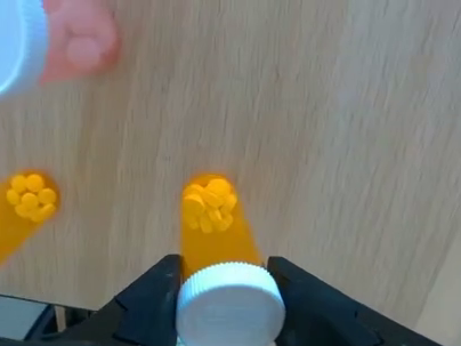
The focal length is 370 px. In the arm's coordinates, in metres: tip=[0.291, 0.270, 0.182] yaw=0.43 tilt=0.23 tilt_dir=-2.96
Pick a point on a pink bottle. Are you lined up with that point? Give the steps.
Pink bottle: pixel (8, 47)
Spot straight below the gripper: (226, 274)
Offset right in the image ≈ -0.036 m
Offset up in the image ≈ 0.058 m
Image right, in the arm's axes = (cos(yaw), sin(yaw)) = (cos(0.43), sin(0.43)) = (0.909, 0.417)
Image up, in the arm's axes = (-sin(yaw), cos(yaw)) = (-0.417, 0.909)
Move = offset right × image right + offset up × image up = -0.036 × (0.909, 0.417) + 0.058 × (-0.417, 0.909) = (-0.057, 0.038) m
Target = tip + move = (0.291, 0.270) + (-0.057, 0.038) = (0.234, 0.308) m
Distance to move = √((-0.057)² + 0.038²) = 0.069 m
Lined up (within 0.02 m)? 0.069 ≥ 0.02, so no
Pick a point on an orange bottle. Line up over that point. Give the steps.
Orange bottle: pixel (220, 280)
Spot straight below the gripper: (226, 274)
Offset right in the image ≈ 0.003 m
Offset up in the image ≈ 0.013 m
Image right, in the arm's axes = (cos(yaw), sin(yaw)) = (cos(0.43), sin(0.43)) = (0.909, 0.417)
Image up, in the arm's axes = (-sin(yaw), cos(yaw)) = (-0.417, 0.909)
Move = offset right × image right + offset up × image up = 0.003 × (0.909, 0.417) + 0.013 × (-0.417, 0.909) = (-0.003, 0.013) m
Target = tip + move = (0.291, 0.270) + (-0.003, 0.013) = (0.288, 0.283) m
Distance to move = √((-0.003)² + 0.013²) = 0.013 m
Lined up before moving (within 0.02 m)? 0.013 < 0.02, so yes
